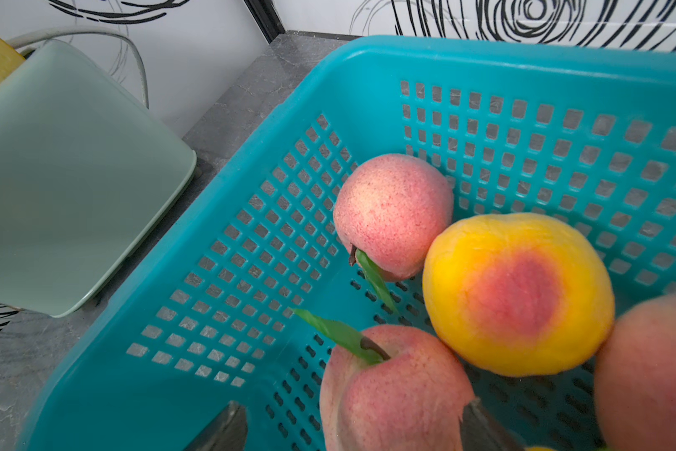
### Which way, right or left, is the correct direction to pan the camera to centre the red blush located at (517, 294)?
right

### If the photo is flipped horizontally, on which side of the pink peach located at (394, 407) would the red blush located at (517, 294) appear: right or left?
left

